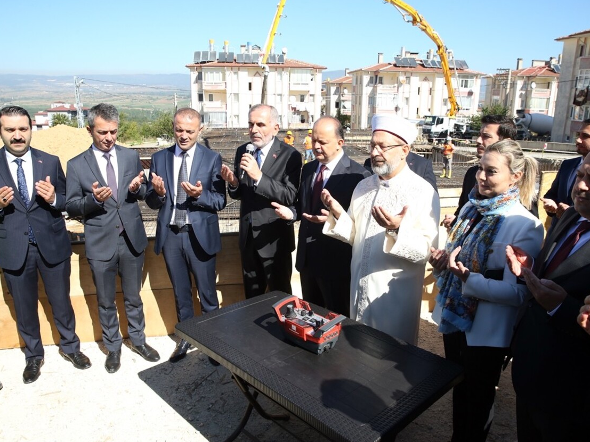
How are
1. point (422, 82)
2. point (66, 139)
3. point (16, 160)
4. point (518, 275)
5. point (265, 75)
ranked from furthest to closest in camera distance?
point (422, 82) > point (265, 75) > point (66, 139) > point (16, 160) > point (518, 275)

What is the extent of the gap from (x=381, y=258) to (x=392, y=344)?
0.63 meters

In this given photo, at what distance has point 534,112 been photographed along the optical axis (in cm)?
4795

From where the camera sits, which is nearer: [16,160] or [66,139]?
[16,160]

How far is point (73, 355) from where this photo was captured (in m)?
3.42

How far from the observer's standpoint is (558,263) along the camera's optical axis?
1.75m

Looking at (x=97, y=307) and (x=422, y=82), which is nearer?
(x=97, y=307)

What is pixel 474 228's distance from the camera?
7.12ft

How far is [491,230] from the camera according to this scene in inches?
81.9

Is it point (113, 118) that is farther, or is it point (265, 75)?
point (265, 75)

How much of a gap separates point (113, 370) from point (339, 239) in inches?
81.2

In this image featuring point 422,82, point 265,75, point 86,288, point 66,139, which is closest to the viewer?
point 86,288

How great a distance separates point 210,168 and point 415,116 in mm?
50417

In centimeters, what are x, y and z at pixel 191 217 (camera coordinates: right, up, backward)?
(-79, 3, -324)

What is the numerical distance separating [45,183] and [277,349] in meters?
2.04

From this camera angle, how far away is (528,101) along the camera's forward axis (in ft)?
158

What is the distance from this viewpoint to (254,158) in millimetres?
3154

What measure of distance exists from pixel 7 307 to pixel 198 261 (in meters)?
1.73

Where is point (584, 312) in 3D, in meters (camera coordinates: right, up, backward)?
(0.91, -0.29, -1.33)

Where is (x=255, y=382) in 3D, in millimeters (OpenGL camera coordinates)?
(-172, -705, -1858)

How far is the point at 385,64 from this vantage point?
51102mm

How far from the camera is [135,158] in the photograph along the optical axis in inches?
131

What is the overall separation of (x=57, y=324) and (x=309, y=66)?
154ft
